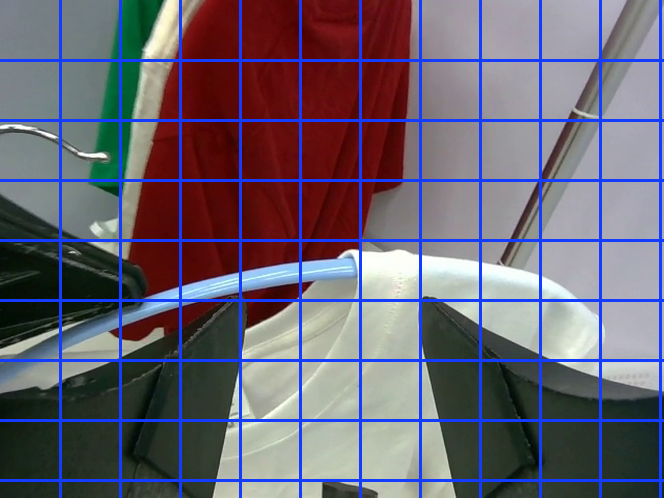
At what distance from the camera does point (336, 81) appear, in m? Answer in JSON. {"answer_m": 0.412}
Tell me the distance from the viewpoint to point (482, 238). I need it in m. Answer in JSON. {"answer_m": 0.634}
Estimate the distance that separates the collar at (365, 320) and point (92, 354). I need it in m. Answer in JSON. {"answer_m": 0.456}
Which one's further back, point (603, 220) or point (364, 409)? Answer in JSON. {"answer": "point (603, 220)"}
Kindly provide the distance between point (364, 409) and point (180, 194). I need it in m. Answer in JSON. {"answer_m": 0.184}
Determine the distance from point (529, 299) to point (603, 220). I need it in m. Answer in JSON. {"answer_m": 0.407}
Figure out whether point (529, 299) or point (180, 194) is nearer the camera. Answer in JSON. {"answer": "point (529, 299)"}
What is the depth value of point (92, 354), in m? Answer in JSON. {"answer_m": 0.500}
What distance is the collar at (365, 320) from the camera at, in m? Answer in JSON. {"answer_m": 0.185}
